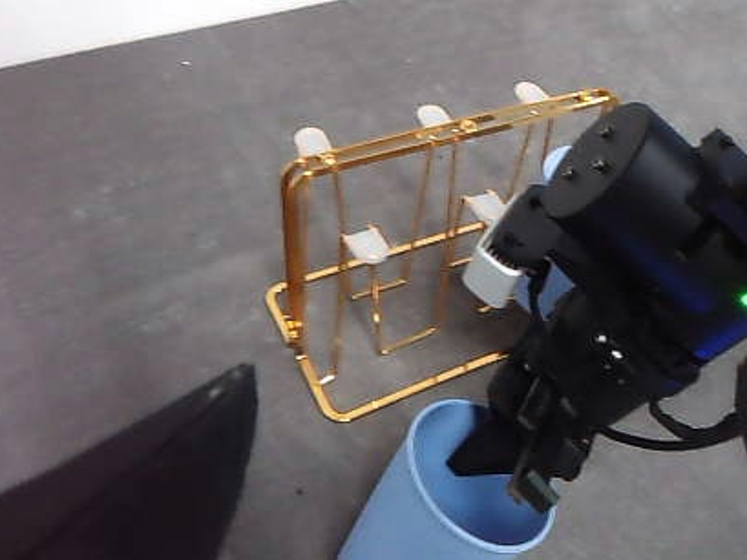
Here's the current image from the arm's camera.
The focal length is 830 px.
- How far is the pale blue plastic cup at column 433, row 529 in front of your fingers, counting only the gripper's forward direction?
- Approx. 6.9 in.
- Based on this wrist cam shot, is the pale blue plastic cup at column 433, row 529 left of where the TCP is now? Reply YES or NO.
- YES.
